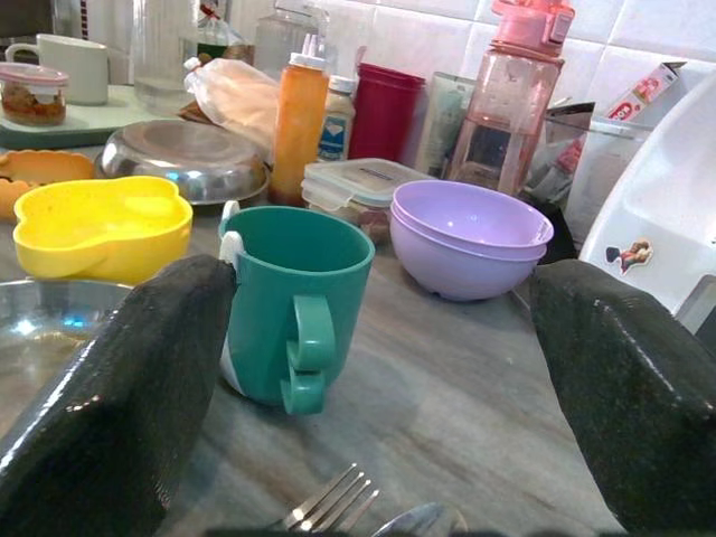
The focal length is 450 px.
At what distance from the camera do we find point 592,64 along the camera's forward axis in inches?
21.00

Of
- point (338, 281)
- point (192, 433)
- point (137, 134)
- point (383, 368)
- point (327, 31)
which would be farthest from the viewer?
point (327, 31)

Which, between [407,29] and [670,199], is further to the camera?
[407,29]

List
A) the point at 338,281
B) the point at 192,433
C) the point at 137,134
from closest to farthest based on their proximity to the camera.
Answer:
the point at 192,433, the point at 338,281, the point at 137,134

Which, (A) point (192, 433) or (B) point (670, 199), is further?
(B) point (670, 199)

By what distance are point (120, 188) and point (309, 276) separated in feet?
0.710

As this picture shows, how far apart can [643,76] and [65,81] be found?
2.184 feet

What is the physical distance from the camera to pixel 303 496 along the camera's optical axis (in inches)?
7.77

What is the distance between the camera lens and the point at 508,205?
41.6 cm

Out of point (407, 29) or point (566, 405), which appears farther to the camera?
point (407, 29)

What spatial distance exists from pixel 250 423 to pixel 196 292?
17.3 centimetres

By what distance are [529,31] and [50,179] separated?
1.543 ft

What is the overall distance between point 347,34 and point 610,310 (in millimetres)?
797

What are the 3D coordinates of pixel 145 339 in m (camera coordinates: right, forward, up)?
(-0.029, 0.062, -0.011)

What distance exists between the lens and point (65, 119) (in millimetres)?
580

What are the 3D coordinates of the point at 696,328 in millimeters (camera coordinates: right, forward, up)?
(210, 283, -42)

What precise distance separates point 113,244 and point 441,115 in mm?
492

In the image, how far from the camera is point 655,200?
332 millimetres

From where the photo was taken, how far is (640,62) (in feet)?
1.655

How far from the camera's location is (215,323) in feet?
0.276

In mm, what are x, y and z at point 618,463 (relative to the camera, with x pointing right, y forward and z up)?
(39, 68, -31)

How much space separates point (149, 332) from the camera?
63 mm

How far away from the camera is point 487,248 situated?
0.330 meters
